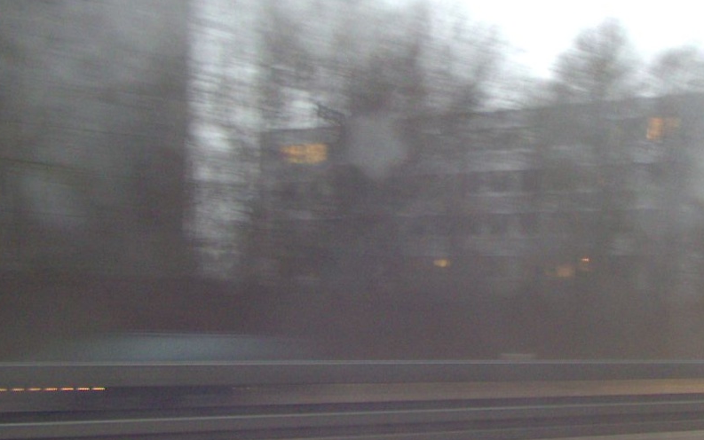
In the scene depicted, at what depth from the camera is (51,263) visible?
79.0 ft

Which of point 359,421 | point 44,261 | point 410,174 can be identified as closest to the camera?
point 359,421

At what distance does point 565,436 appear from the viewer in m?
9.94

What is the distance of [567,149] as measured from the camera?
33021mm

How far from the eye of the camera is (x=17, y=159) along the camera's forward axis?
2815cm

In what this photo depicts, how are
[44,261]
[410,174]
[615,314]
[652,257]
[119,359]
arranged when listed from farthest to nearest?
[652,257]
[615,314]
[410,174]
[44,261]
[119,359]

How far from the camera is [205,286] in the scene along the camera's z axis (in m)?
26.2

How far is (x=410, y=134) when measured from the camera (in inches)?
1110

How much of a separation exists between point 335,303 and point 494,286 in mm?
12521

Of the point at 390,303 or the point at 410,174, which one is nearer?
the point at 410,174

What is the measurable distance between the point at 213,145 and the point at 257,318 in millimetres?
6238

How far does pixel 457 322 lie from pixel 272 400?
22174 millimetres

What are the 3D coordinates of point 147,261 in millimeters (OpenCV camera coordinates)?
(-7027, 1413, 30699)

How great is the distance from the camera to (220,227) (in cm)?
3107

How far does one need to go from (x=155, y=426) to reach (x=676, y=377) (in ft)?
19.1

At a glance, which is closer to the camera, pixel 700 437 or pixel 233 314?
pixel 700 437

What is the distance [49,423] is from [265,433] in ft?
5.58

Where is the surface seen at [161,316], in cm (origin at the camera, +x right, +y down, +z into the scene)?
(-530, 259, 2454)

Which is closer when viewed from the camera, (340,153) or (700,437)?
(700,437)

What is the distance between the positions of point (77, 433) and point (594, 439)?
6326 millimetres

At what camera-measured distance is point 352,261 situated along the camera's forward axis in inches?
1172

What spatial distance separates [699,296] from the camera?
38856 mm

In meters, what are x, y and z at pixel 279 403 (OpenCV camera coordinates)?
(-0.63, 1.55, 7.61)
